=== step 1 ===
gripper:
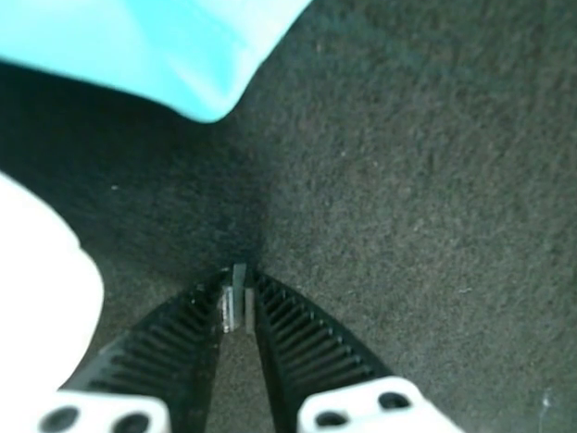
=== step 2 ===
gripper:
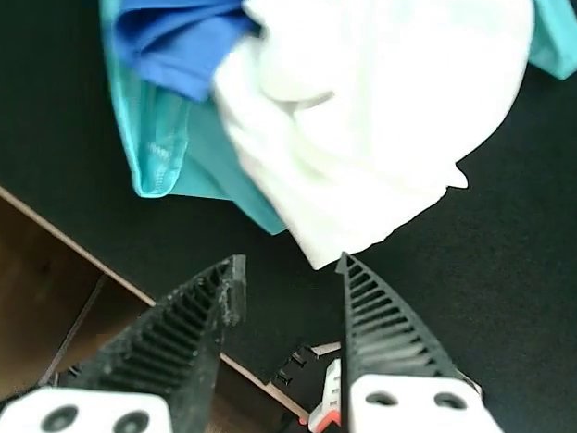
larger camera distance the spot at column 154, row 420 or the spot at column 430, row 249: spot at column 430, row 249
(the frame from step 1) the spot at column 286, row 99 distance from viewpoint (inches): 5.1
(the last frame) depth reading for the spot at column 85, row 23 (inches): 15.5
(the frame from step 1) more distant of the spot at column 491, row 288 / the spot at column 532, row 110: spot at column 491, row 288
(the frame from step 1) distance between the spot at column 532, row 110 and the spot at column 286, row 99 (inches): 3.0
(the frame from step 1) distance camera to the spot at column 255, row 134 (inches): 5.2
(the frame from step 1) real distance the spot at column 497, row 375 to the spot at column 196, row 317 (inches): 5.1
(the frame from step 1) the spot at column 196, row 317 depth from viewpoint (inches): 4.1
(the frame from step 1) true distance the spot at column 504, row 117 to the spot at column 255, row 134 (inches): 3.1
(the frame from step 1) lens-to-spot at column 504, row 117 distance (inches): 5.2
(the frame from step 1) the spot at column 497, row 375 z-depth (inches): 6.6
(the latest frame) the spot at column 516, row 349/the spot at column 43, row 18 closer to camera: spot at column 516, row 349
